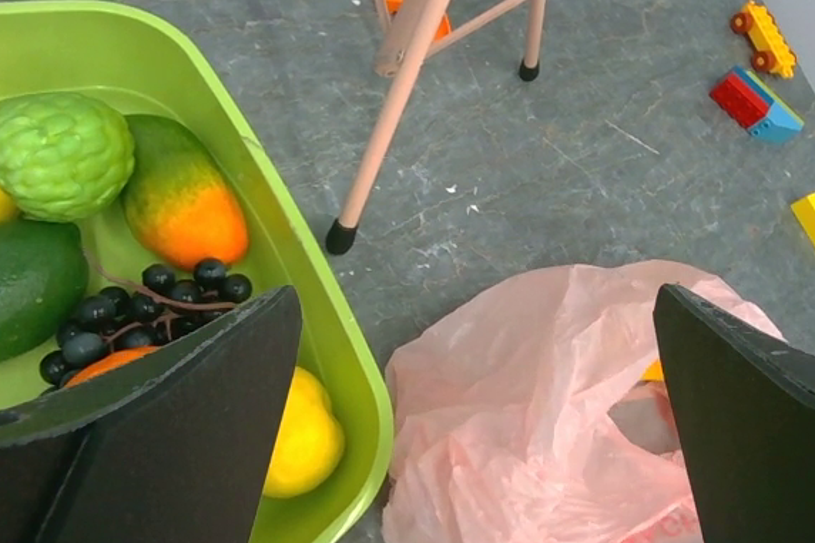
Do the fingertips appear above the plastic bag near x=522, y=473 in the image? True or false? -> true
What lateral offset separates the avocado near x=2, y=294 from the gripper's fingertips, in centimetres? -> left by 24.0 centimetres
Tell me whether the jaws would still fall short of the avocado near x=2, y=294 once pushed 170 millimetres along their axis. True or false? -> false
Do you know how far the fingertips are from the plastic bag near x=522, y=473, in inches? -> 7.7 inches
